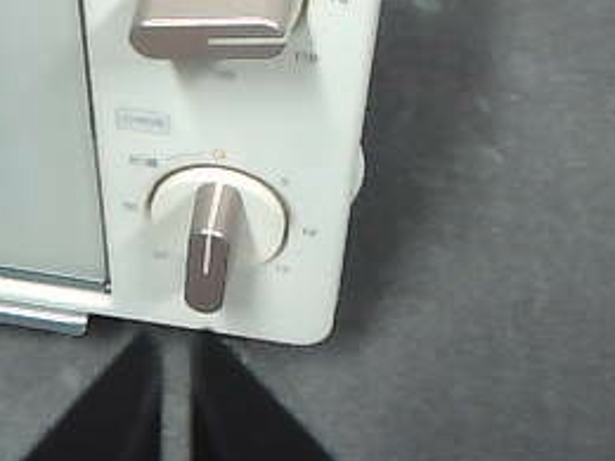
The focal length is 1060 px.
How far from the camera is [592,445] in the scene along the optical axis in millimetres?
334

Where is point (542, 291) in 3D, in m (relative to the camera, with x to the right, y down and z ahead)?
(0.077, 0.019, 0.370)

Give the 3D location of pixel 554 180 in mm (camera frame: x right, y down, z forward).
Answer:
(89, -19, 404)

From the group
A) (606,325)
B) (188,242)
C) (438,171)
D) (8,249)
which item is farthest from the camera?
(438,171)

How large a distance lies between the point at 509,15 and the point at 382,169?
0.11 meters

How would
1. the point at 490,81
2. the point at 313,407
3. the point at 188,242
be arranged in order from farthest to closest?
the point at 490,81
the point at 313,407
the point at 188,242

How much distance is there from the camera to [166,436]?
12.67 inches

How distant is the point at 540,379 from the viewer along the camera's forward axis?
347 mm

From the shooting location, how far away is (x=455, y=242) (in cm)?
38.1

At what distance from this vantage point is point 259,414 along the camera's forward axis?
0.326 feet

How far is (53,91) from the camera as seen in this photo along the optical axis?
0.828ft

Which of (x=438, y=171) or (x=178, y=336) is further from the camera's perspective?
(x=438, y=171)

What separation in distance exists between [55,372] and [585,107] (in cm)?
23.1

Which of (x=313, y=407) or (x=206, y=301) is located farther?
(x=313, y=407)

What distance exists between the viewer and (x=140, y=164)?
265 millimetres

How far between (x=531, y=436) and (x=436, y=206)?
0.299ft

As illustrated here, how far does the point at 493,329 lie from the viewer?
358 millimetres

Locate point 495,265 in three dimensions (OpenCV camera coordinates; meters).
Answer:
(0.063, 0.011, 0.375)

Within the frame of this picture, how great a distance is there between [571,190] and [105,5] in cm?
22.5

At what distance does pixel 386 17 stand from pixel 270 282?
20.3 cm

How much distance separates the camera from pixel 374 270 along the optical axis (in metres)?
0.37

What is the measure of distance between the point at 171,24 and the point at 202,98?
0.132 feet
